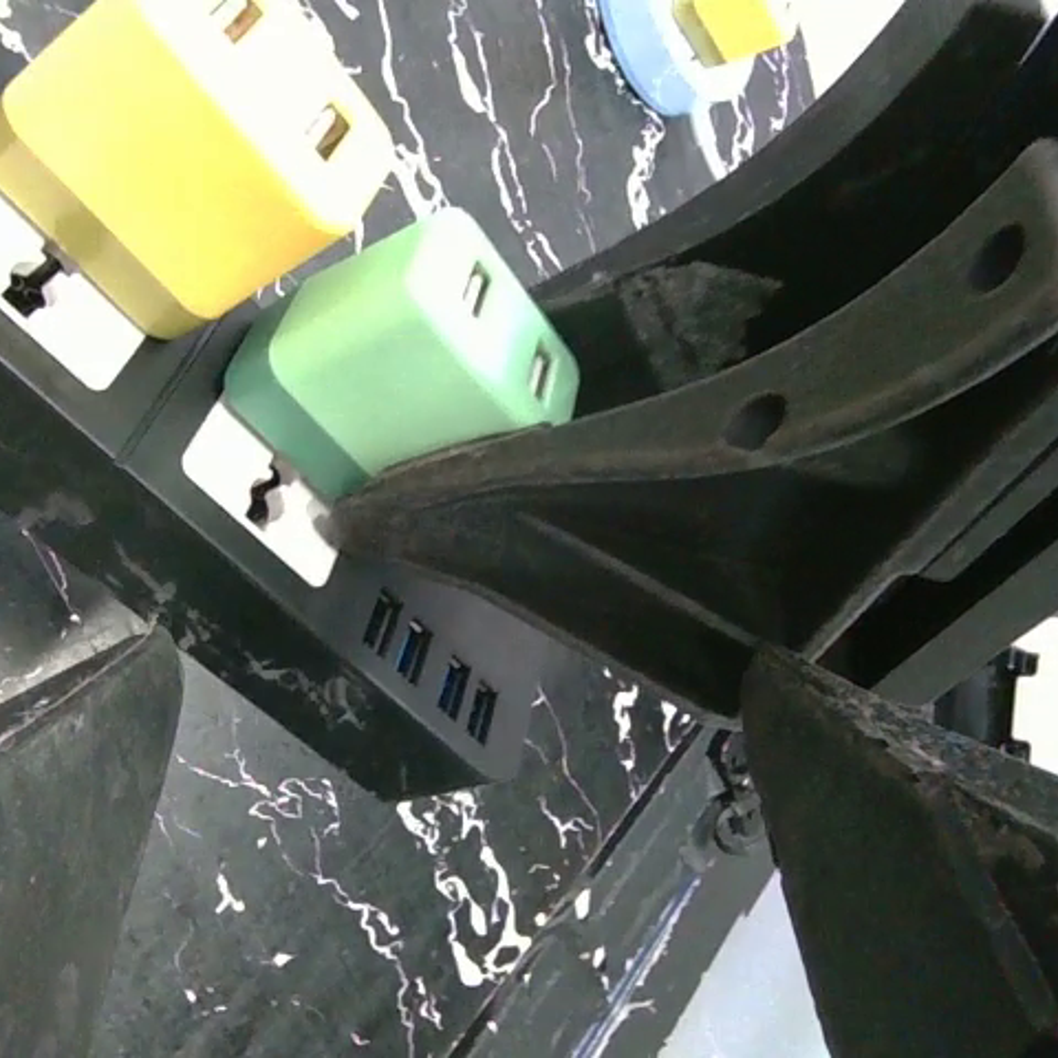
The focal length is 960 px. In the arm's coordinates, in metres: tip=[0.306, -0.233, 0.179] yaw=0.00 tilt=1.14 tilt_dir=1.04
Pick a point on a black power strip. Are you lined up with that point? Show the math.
Black power strip: pixel (391, 666)
Going straight down, the gripper lands at: (341, 641)
Offset right in the picture ≈ 0.011 m
Offset up in the picture ≈ -0.006 m
Picture right, in the arm's axes = (cos(yaw), sin(yaw)) = (cos(0.00), sin(0.00)) = (1.000, 0.000)
Picture up, in the arm's axes = (-sin(yaw), cos(yaw)) = (0.000, 1.000)
Move = offset right · picture right + offset up · picture up = 0.011 · (1.000, 0.000) + (-0.006) · (0.000, 1.000) = (0.011, -0.006) m
Goal = tip + move = (0.306, -0.233) + (0.011, -0.006) = (0.317, -0.239) m
Length of the move = √(0.011² + (-0.006)²) = 0.013 m
Lined up (within 0.02 m)? 0.013 < 0.02, so yes
